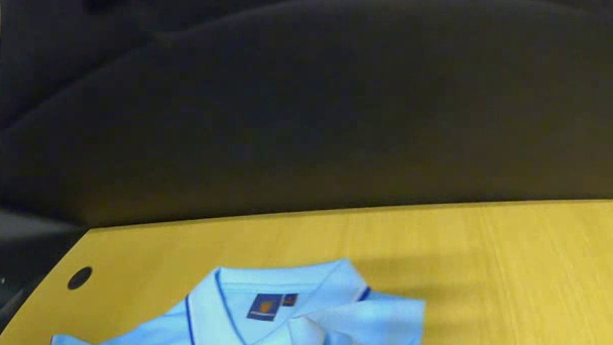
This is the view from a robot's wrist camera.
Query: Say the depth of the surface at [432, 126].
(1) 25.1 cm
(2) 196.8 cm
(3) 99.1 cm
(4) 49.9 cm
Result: (1) 25.1 cm
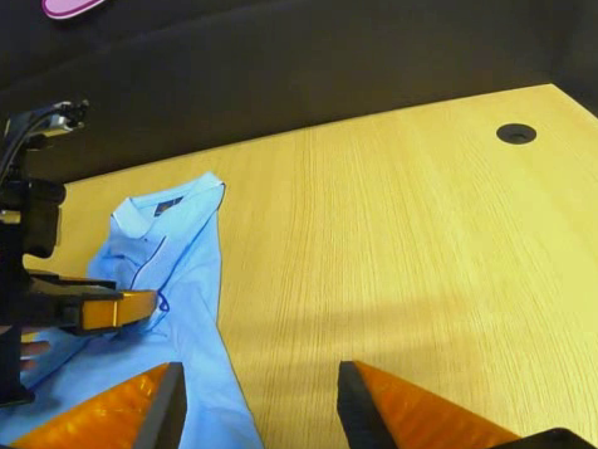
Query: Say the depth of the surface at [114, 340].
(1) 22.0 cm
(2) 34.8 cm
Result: (2) 34.8 cm
